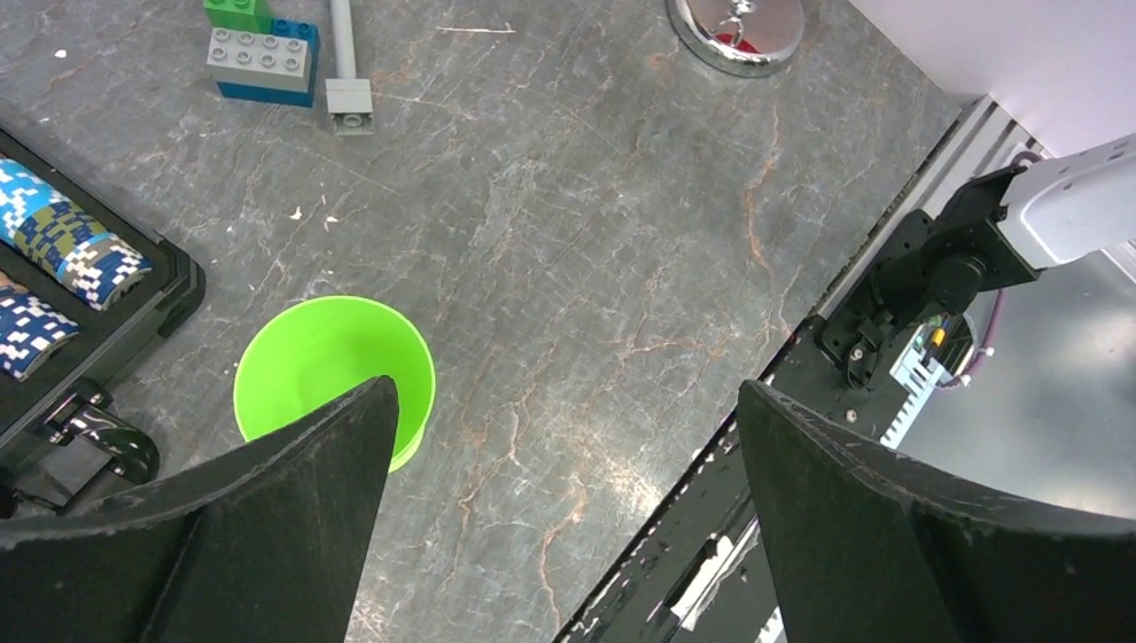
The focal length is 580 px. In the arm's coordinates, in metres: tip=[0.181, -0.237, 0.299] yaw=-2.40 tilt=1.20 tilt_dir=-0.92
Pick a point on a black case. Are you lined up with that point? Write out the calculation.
Black case: pixel (52, 405)
Going straight down, the gripper lands at: (483, 466)
Error right in the picture: about -0.245 m
Error up in the picture: about 0.026 m
Picture right, in the arm's axes = (cos(yaw), sin(yaw)) = (cos(-2.40), sin(-2.40)) = (-0.737, -0.675)
Picture up, in the arm's axes = (-sin(yaw), cos(yaw)) = (0.675, -0.737)
Move = error right * picture right + error up * picture up = -0.245 * (-0.737, -0.675) + 0.026 * (0.675, -0.737) = (0.198, 0.146) m
New position = tip + move = (0.181, -0.237) + (0.198, 0.146) = (0.379, -0.091) m
Length of the move = sqrt(0.198^2 + 0.146^2) = 0.246 m
Lined up (within 0.02 m)? 0.246 >= 0.02, so no
